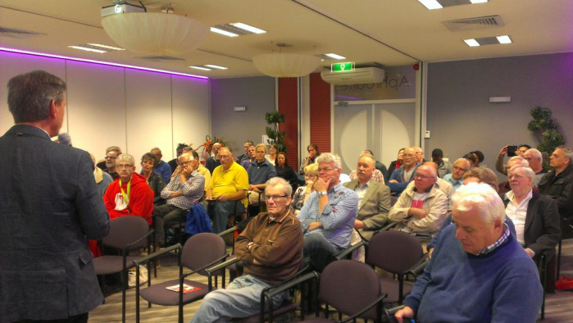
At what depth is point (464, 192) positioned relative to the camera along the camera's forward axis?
1992mm

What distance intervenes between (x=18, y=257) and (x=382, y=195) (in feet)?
11.9

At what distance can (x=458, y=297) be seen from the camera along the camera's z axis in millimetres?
1989

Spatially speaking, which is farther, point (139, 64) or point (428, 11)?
point (139, 64)

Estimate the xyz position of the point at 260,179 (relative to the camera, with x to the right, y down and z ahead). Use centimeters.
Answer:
(-43, 29, 748)

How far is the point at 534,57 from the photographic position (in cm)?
854

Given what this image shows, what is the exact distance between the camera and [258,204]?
22.6 feet

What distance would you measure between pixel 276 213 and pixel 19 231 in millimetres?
1908

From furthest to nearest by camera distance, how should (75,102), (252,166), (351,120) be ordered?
(351,120) → (75,102) → (252,166)

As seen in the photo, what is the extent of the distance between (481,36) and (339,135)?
476 cm

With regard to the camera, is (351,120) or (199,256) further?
(351,120)

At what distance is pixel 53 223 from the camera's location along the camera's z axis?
1.62m

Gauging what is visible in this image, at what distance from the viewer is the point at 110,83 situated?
32.2 ft

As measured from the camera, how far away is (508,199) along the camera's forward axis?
12.9 feet

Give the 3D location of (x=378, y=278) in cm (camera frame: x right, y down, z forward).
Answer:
(54, 69, 269)

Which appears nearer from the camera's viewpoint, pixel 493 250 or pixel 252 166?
pixel 493 250

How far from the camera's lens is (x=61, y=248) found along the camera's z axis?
5.40 feet

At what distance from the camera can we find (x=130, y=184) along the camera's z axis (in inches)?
199

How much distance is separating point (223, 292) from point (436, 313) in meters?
1.42

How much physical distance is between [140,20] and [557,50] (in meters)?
7.42

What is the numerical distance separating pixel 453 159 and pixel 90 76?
25.3 feet

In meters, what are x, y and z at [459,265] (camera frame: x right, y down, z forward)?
(0.77, 0.46, 2.03)

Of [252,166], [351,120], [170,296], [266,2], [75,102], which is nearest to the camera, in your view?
[170,296]
